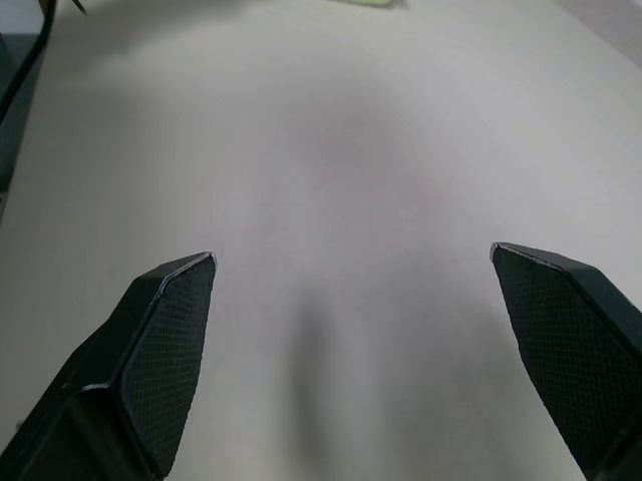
> Let me know the depth of pixel (305, 316). Tell me briefly.
Depth: 16.0 centimetres.
> Can you estimate how far pixel (270, 416) is from pixel (190, 331)? Tell me briefly.
Close to 6.8 centimetres.
> Of the two, pixel (190, 331) and pixel (614, 464), which is closest to the camera? Answer in a sentence.
Pixel (614, 464) is closer to the camera.
> Can you measure pixel (295, 293) to pixel (305, 316)? Tell me briefly.
Estimated: 1.1 centimetres.
> Depth difference? pixel (314, 311) vs. pixel (270, 416). Answer in a sentence.
Pixel (314, 311) is 2.7 centimetres farther back.
